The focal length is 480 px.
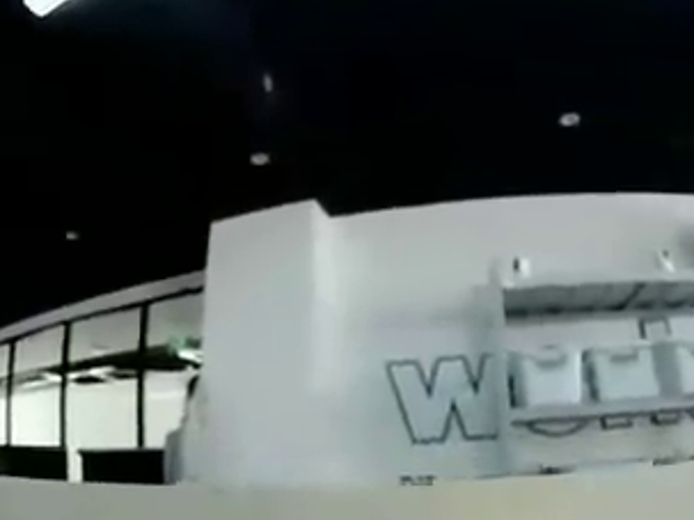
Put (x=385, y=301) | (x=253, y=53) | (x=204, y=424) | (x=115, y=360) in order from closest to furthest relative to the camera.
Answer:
(x=253, y=53)
(x=204, y=424)
(x=385, y=301)
(x=115, y=360)

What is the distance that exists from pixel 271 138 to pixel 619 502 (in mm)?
2574

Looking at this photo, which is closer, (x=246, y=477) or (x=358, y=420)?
(x=246, y=477)

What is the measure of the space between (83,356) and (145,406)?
98.5 centimetres

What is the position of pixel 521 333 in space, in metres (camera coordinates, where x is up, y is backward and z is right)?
(-0.372, -2.435, 0.918)

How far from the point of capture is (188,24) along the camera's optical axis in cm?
184.2

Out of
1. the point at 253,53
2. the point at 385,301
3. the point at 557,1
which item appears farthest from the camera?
the point at 385,301

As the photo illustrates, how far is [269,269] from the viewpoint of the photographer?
9.350 feet

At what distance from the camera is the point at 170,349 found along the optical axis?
3737mm

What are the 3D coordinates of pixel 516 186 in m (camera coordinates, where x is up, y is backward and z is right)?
(0.471, -2.768, 0.978)

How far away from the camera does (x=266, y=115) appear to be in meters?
2.38

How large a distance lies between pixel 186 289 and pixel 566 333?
286.9 cm

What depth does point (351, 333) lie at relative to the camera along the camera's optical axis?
279.8 cm

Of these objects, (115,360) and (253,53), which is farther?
(115,360)

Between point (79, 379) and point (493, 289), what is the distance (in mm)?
3834

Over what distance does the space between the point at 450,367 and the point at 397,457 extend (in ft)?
1.88

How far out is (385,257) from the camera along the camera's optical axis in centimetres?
291.1

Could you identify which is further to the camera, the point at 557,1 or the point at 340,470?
the point at 340,470

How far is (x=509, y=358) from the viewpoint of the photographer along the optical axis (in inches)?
73.91

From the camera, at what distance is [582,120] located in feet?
7.29

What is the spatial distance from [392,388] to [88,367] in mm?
3024

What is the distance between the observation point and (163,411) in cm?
356.3

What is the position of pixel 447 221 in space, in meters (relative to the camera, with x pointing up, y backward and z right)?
(0.243, -2.881, 0.592)
